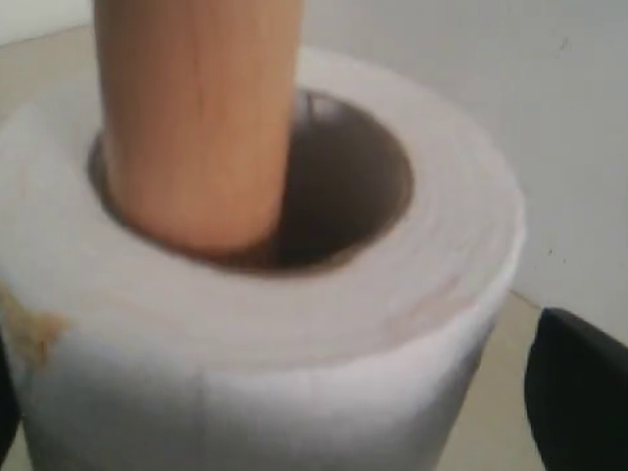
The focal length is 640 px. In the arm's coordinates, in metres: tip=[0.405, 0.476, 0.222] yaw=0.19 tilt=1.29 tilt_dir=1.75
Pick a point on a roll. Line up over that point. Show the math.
Roll: at (192, 390)
Spot straight below the gripper: below the picture
Gap right in the picture: about -0.012 m
Gap up in the picture: about -0.037 m, ignoring height (the point only appears above the landing spot because of the viewpoint)
Picture right, in the arm's axes = (cos(yaw), sin(yaw)) = (cos(0.19), sin(0.19)) = (0.982, 0.189)
Picture up, in the arm's axes = (-sin(yaw), cos(yaw)) = (-0.189, 0.982)
Move = gap right * picture right + gap up * picture up = -0.012 * (0.982, 0.189) + (-0.037) * (-0.189, 0.982) = (-0.005, -0.039) m
New position = tip + move = (0.405, 0.476) + (-0.005, -0.039) = (0.400, 0.437) m
Length of the move = sqrt((-0.005)^2 + (-0.039)^2) = 0.039 m
Lined up already (within 0.02 m)? 0.039 >= 0.02, so no
